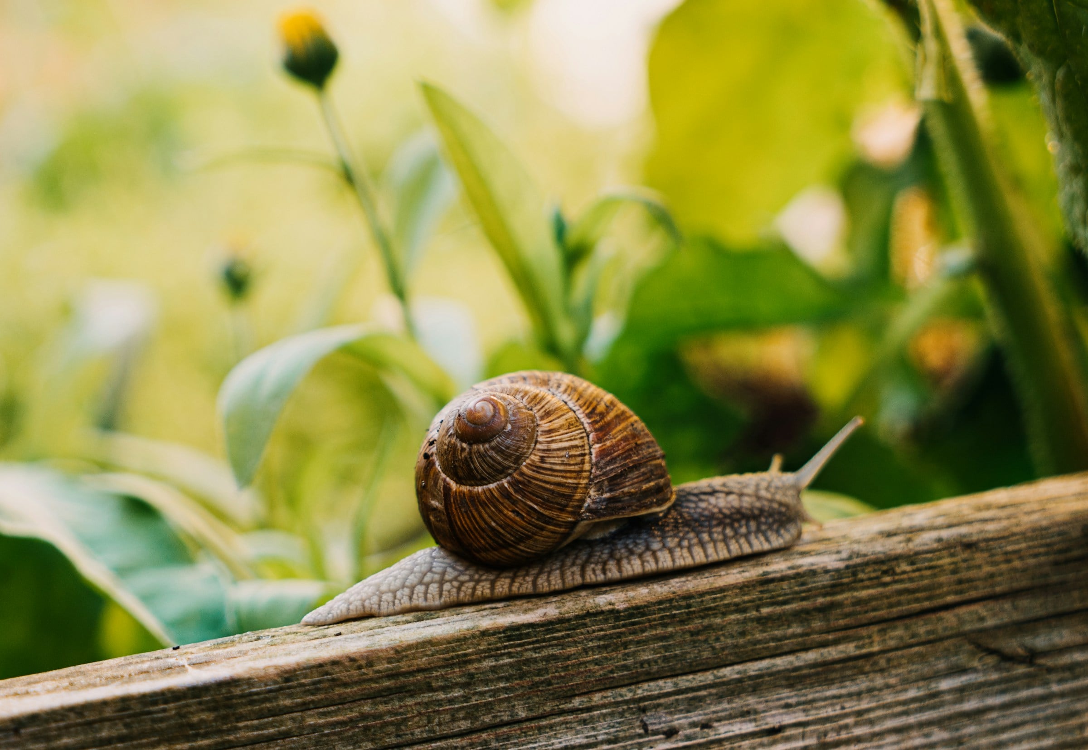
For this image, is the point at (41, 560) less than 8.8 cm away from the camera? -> no
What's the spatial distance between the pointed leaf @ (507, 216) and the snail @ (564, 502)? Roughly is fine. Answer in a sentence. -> As the crow flies, the pointed leaf @ (507, 216) to the snail @ (564, 502) is 6 cm.
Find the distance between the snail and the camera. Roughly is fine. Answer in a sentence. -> The distance from the camera to the snail comes out to 13 cm.
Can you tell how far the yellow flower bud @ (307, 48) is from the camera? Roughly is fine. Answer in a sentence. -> The yellow flower bud @ (307, 48) is at a depth of 17 cm.
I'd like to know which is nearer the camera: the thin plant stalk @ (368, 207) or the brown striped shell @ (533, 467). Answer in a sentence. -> Between the thin plant stalk @ (368, 207) and the brown striped shell @ (533, 467), the one more in the foreground is the brown striped shell.
